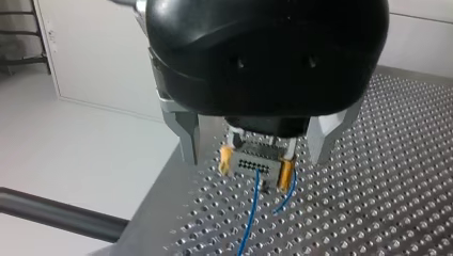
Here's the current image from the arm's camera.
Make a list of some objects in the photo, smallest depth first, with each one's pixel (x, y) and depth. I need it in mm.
- black metal tube: [60, 216]; 387 mm
- white cabinet: [420, 38]; 1154 mm
- white cabinet: [97, 49]; 1532 mm
- black metal tube: [5, 32]; 1795 mm
- black metal tube: [35, 60]; 1863 mm

